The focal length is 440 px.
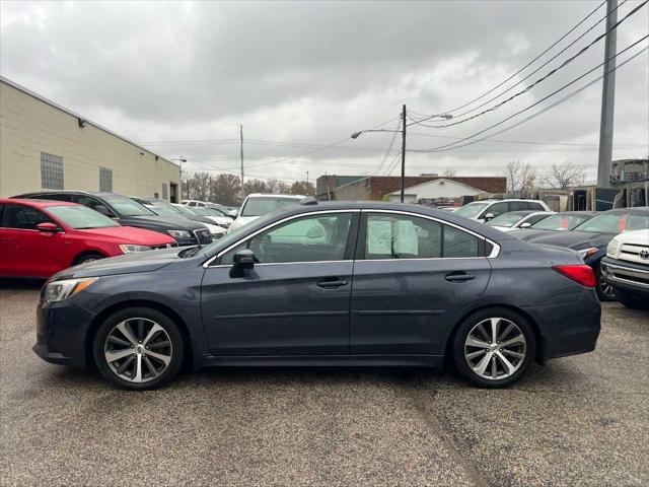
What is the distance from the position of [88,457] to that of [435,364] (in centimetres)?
253

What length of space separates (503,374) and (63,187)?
20291 millimetres

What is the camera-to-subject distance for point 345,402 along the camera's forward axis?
3.38 m

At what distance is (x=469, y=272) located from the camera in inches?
140

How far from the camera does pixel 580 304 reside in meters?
3.63

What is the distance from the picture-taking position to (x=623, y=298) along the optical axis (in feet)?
21.5

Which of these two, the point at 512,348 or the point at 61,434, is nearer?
the point at 61,434

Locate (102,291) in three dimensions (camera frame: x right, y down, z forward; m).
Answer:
(-1.74, 0.38, 3.47)

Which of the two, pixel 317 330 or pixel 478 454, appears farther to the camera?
pixel 317 330

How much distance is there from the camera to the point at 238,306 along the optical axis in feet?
11.4

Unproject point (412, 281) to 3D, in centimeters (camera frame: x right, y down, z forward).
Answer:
(70, 30, 351)

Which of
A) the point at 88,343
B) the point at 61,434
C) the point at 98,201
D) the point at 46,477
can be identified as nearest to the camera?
the point at 46,477

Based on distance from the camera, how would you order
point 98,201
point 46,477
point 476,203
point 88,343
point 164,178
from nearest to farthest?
point 46,477 < point 88,343 < point 98,201 < point 476,203 < point 164,178

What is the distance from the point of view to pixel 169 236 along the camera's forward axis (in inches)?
325

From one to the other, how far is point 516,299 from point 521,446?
1.15 meters

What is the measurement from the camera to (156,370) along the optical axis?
3547mm

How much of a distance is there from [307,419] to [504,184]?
196 ft

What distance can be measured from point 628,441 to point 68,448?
3.56 metres

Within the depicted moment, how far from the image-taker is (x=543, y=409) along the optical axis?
130 inches

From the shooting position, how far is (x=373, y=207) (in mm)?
3742

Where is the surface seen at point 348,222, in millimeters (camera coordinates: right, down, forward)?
(198, -173, 3684)

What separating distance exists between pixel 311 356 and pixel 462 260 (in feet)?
4.78

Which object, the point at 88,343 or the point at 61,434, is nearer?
the point at 61,434
